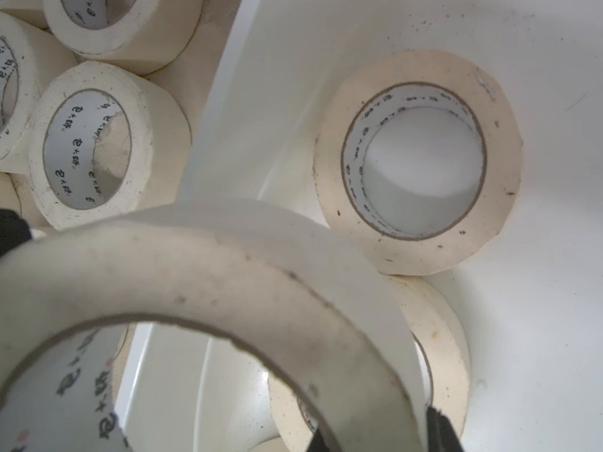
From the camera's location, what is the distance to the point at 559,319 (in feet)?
0.649

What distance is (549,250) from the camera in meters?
0.201

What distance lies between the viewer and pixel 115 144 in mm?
358

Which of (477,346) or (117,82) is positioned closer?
(477,346)

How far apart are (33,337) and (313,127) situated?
0.622ft

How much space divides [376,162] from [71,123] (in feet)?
0.811

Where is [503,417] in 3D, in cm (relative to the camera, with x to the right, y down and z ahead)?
(12.1, 10.8, 21.1)

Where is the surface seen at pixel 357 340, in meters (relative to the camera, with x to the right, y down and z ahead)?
(0.011, 0.020, 0.070)

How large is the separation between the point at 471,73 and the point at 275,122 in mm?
112

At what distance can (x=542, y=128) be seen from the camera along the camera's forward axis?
203 millimetres

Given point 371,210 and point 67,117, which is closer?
point 371,210

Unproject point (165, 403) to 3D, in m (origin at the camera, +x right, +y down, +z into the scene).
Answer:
(-0.071, 0.091, 0.233)

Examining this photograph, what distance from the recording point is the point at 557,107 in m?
0.200

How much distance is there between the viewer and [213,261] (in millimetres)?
74

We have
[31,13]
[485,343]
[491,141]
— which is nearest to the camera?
[491,141]

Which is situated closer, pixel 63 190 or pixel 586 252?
pixel 586 252

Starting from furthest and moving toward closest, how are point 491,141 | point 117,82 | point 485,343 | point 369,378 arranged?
point 117,82 → point 485,343 → point 491,141 → point 369,378

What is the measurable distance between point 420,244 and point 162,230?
15.3cm

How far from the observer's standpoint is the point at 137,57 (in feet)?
1.043

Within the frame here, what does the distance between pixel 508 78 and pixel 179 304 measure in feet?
0.735

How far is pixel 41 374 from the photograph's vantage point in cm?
10.2

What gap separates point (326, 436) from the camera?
0.242ft

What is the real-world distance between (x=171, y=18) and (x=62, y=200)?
5.86 inches
